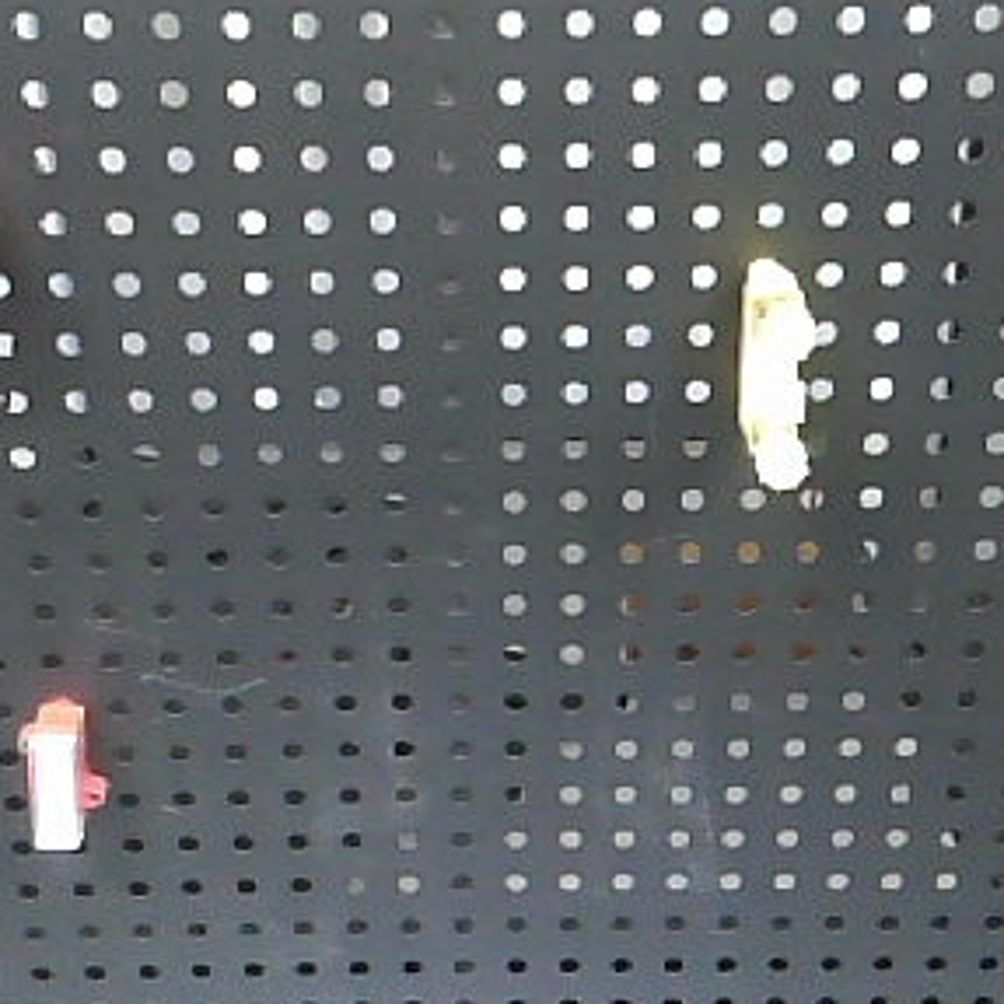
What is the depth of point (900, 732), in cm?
48.3
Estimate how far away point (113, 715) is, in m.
0.479
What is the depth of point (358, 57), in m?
0.402
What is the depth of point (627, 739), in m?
0.486
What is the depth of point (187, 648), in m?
0.472
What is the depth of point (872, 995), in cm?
52.8
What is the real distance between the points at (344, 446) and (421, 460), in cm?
2.0
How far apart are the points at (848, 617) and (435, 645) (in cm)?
11.3
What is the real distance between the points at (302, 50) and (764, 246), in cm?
12.1
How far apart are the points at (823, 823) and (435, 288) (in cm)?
19.6
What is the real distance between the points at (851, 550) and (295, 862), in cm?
18.6
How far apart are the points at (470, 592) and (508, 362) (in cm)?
6.9
